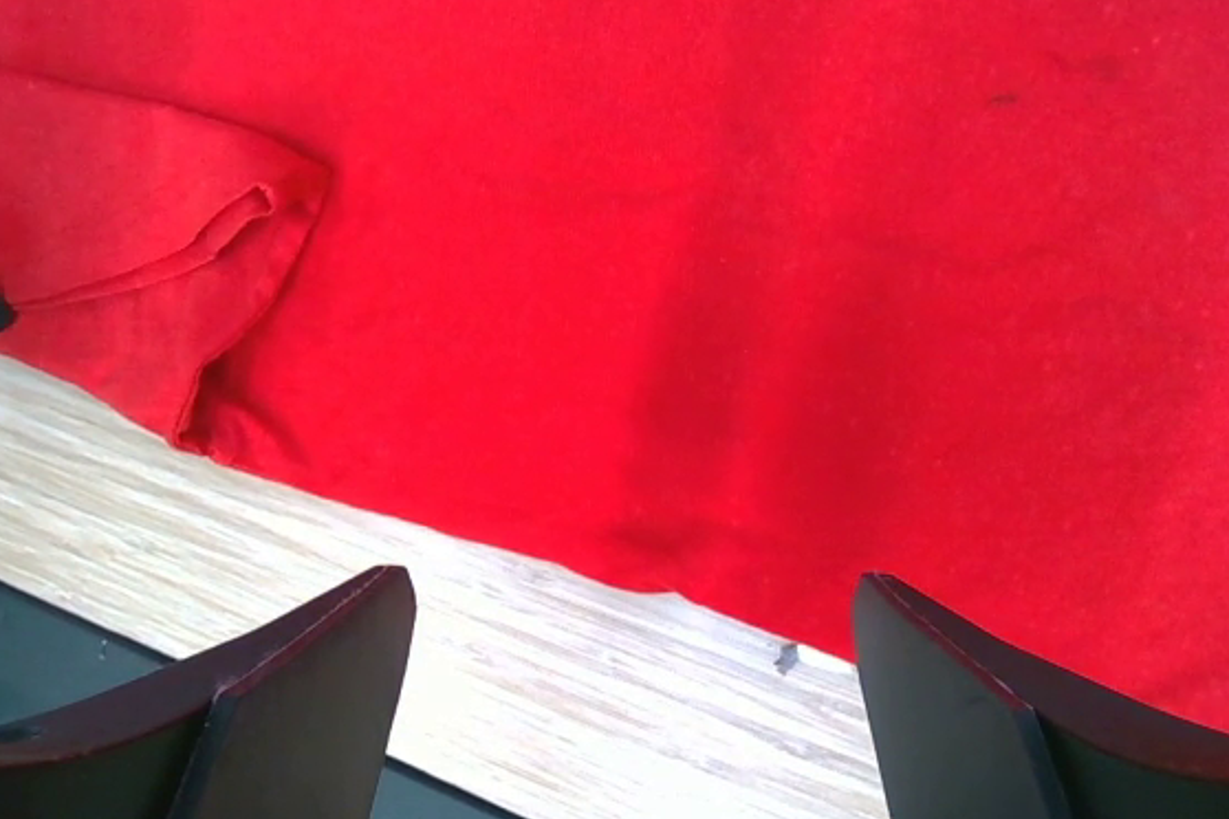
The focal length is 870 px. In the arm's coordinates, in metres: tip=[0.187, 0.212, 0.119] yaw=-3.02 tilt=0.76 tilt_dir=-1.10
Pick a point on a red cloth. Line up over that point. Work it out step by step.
Red cloth: pixel (743, 287)
Spot straight below the gripper: (745, 493)
Error right in the picture ≈ -0.002 m
Error up in the picture ≈ 0.058 m
Picture right, in the arm's axes = (cos(yaw), sin(yaw)) = (cos(-3.02), sin(-3.02)) = (-0.993, -0.121)
Picture up, in the arm's axes = (-sin(yaw), cos(yaw)) = (0.121, -0.993)
Move = error right × picture right + error up × picture up = -0.002 × (-0.993, -0.121) + 0.058 × (0.121, -0.993) = (0.009, -0.057) m
Goal = tip + move = (0.187, 0.212) + (0.009, -0.057) = (0.196, 0.155) m
Distance to move = √(0.009² + (-0.057)²) = 0.058 m
Lined up before the move (within 0.02 m)? 0.058 ≥ 0.02, so no
